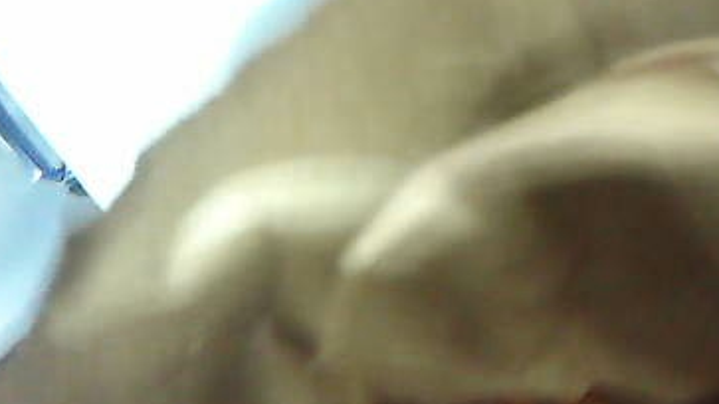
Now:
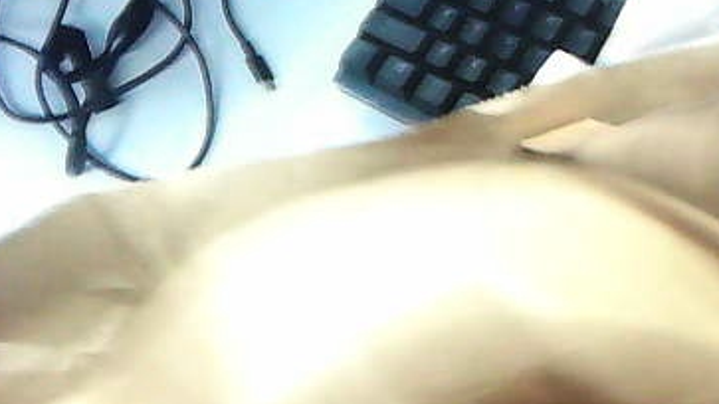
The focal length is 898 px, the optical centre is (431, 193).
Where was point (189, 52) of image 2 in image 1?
out of view
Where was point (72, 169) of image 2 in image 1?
out of view
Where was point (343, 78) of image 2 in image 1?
out of view
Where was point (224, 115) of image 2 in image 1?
out of view
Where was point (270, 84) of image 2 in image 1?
out of view
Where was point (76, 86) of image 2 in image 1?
out of view
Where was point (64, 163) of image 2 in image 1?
out of view
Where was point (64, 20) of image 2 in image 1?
out of view
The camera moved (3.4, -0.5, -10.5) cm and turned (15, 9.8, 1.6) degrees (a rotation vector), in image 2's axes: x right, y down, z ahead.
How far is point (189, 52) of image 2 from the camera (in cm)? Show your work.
Match in image 1: out of view, so can't triangulate
Estimated depth ≈ 54.0 cm
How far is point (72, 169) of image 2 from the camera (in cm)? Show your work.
Match in image 1: out of view, so can't triangulate
Estimated depth ≈ 51.7 cm
